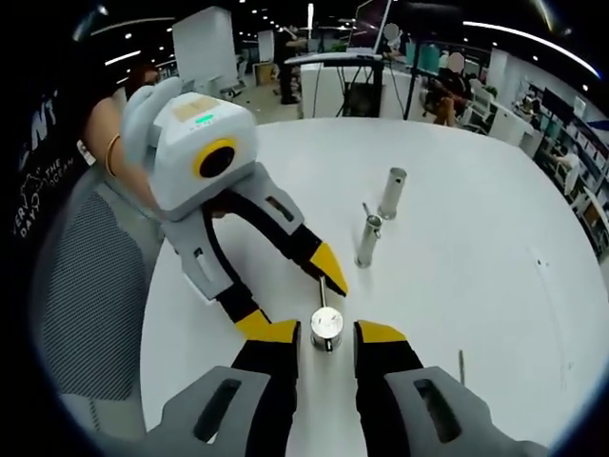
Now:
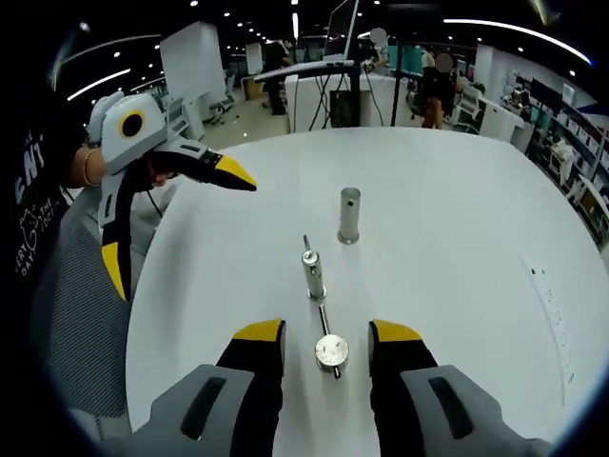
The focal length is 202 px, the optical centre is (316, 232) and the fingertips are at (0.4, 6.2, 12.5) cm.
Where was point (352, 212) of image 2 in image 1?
[397, 189]
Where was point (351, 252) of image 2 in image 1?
[386, 229]
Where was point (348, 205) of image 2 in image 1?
[396, 182]
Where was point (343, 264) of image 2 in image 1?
[378, 238]
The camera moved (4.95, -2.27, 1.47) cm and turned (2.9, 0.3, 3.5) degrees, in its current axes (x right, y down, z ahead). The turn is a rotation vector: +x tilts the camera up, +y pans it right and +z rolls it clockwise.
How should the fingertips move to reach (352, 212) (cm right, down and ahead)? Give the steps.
In image 1: (397, 189)
Lens distortion: too large to triangulate
Estimated depth: about 19.7 cm
Right of the camera = (x - centre x) * depth / focal length = (352 - 316) * 19.7 / 202 = 3.5 cm
Down from the camera = (y - centre y) * depth / focal length = (212 - 232) * 19.7 / 202 = -2.0 cm
Offset = (right, down, depth) - fingertips = (3.5, -2.0, 19.7) - (0.4, 6.2, 12.5) = (3.1, -8.2, 7.2) cm
Between the fingers? no
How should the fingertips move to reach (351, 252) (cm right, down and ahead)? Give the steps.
In image 1: (386, 229)
Lens distortion: too large to triangulate
Estimated depth: about 22.3 cm
Right of the camera = (x - centre x) * depth / focal length = (351 - 316) * 22.3 / 202 = 3.9 cm
Down from the camera = (y - centre y) * depth / focal length = (252 - 232) * 22.3 / 202 = 2.2 cm
Offset = (right, down, depth) - fingertips = (3.9, 2.2, 22.3) - (0.4, 6.2, 12.5) = (3.5, -4.0, 9.8) cm
Between the fingers? no
